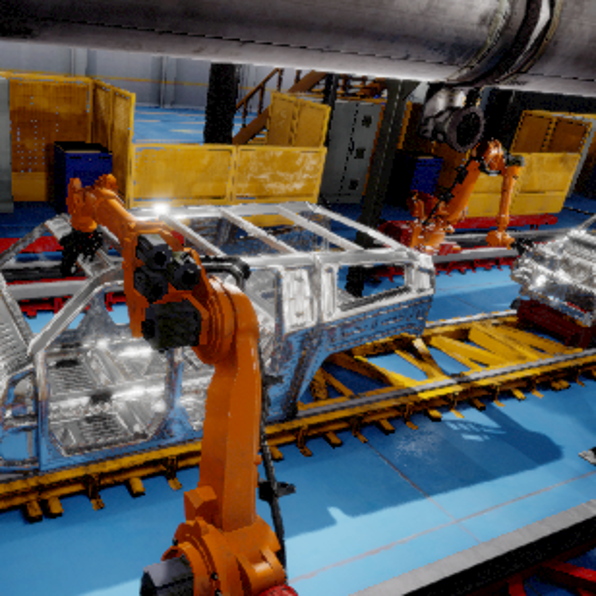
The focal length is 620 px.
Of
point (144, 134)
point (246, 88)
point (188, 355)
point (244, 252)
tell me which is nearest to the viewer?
point (188, 355)

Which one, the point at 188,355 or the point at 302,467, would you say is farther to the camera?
the point at 188,355

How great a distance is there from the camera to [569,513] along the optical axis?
4.88m

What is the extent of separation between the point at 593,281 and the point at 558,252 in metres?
0.61

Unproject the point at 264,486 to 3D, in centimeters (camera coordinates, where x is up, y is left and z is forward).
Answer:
(-93, 18, 298)

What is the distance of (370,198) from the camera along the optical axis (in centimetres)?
859

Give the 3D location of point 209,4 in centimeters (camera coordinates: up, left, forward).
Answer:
(80, 26, 174)

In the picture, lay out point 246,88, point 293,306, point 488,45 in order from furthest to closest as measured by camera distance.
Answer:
point 246,88 > point 293,306 > point 488,45

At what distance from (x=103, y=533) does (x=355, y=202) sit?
11879mm

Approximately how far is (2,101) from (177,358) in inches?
304

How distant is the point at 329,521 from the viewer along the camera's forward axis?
4.81 m

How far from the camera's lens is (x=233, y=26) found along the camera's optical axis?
1.83 metres

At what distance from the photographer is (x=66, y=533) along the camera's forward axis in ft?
13.5

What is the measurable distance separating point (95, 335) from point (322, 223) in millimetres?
2661

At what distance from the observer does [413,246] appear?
35.3ft

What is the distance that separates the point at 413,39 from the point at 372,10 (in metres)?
0.23

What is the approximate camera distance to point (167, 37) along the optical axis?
1.77 meters

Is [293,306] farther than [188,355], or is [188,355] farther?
[188,355]

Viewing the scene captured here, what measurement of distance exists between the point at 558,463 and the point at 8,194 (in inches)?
362

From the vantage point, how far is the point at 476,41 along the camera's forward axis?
2.36 m

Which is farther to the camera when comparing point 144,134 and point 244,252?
point 144,134

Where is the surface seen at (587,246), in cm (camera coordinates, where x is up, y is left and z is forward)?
(66, -383, 921)

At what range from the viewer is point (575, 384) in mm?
7936
